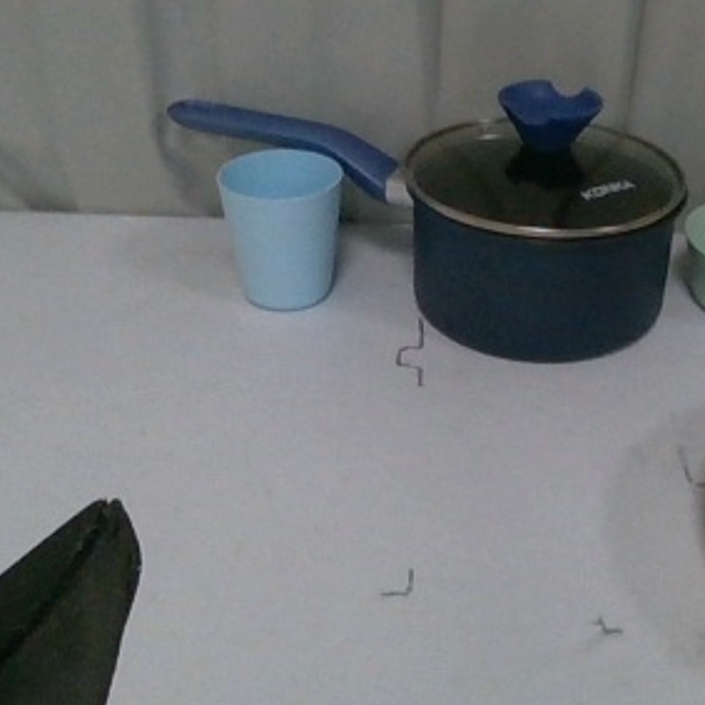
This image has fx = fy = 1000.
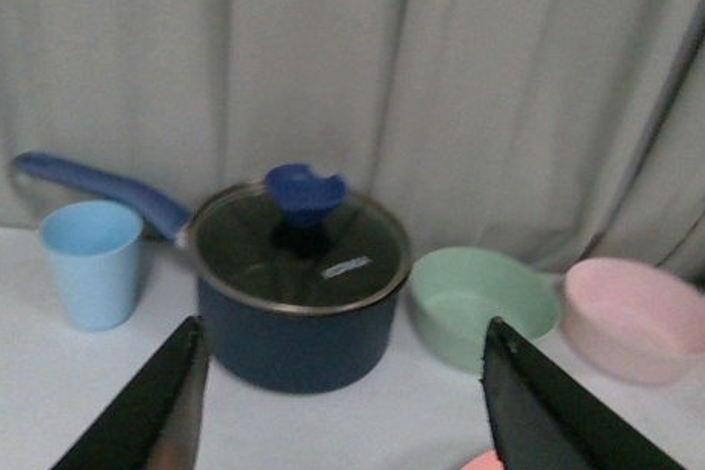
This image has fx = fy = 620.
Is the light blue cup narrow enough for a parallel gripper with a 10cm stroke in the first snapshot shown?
yes
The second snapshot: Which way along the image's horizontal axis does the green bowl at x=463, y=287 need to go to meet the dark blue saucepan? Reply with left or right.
left
